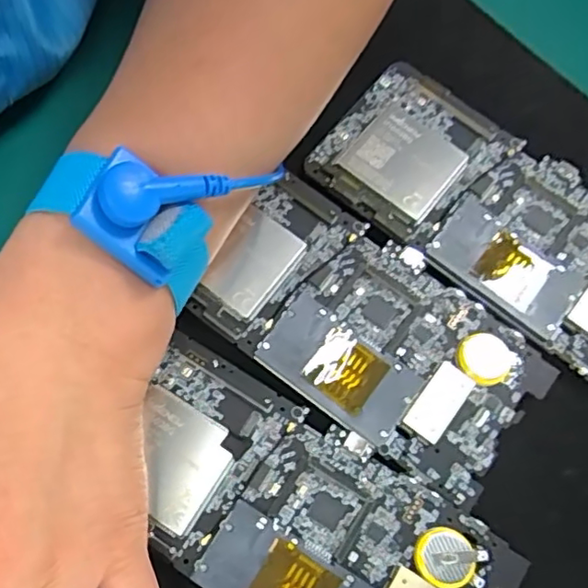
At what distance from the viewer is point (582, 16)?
1.216 feet

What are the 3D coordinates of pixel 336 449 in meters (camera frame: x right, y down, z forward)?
(0.014, 0.058, 0.221)

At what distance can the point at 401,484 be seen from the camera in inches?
8.67

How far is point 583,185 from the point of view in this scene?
0.284 metres

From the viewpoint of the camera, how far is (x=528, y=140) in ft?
0.947

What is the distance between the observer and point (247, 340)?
23.0 cm

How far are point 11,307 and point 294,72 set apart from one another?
115mm

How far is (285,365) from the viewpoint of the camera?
22.7 centimetres

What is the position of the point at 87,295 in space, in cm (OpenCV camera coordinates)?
(-5.9, 0.1, 16.4)

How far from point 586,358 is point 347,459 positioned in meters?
0.102

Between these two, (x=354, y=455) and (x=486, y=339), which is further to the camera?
(x=486, y=339)

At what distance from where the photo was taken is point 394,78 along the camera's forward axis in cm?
28.8

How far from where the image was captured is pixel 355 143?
0.893ft

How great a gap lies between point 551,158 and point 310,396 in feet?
0.474

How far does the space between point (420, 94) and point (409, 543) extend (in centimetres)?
18.6

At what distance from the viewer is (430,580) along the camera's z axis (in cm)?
20.6

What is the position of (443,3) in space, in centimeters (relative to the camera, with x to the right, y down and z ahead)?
(6.2, -12.8, 31.5)

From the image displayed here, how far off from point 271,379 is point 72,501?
9.0 cm

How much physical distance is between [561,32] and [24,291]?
32.7cm
